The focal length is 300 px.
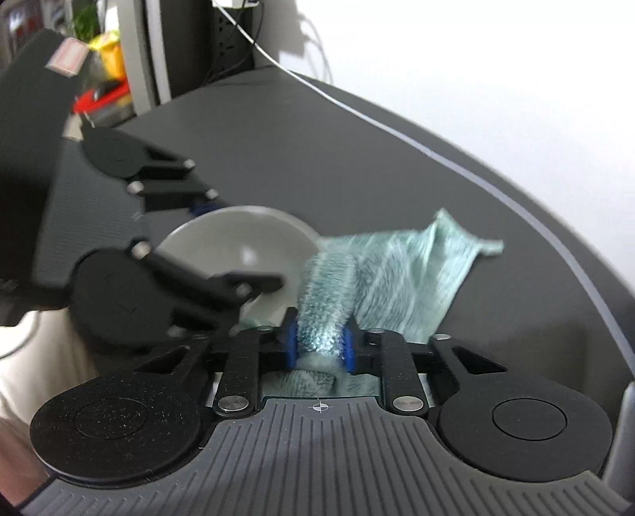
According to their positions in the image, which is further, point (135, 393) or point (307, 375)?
point (307, 375)

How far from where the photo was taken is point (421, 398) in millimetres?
61

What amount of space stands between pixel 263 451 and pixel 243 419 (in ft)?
0.034

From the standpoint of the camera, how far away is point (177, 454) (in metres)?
0.040

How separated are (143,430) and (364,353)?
0.071 m

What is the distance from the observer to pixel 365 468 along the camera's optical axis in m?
0.042

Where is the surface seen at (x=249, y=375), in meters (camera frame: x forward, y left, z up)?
(0.071, 0.019, -0.029)

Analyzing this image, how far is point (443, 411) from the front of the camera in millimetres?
55

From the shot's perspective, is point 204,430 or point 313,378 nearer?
point 204,430

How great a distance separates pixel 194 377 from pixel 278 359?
0.031 metres

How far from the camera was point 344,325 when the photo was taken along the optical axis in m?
0.114

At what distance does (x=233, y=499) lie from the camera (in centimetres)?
3.4

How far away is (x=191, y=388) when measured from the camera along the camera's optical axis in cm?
6.6

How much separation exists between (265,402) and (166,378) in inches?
1.05

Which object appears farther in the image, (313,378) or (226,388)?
(313,378)

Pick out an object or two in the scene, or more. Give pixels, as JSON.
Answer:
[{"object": "bowl", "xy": [237, 246]}, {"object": "mint-green cloth", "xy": [397, 270]}]

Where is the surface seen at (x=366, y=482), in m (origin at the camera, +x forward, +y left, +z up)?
(0.039, -0.007, -0.037)

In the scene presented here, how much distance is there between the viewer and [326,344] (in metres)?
0.109
